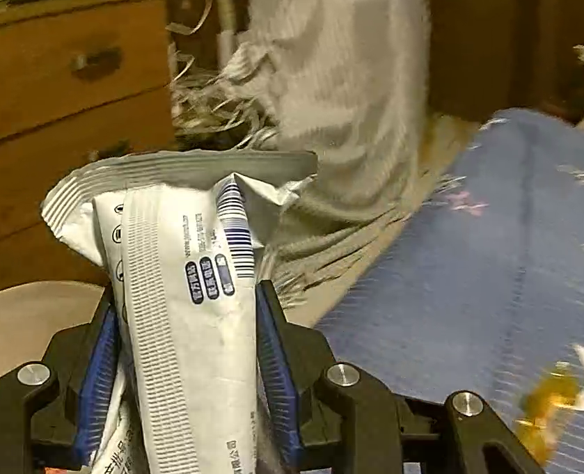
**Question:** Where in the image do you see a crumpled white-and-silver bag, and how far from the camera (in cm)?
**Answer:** (x=183, y=316), 9.5 centimetres

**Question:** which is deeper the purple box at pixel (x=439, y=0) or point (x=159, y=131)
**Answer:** No purple box visible

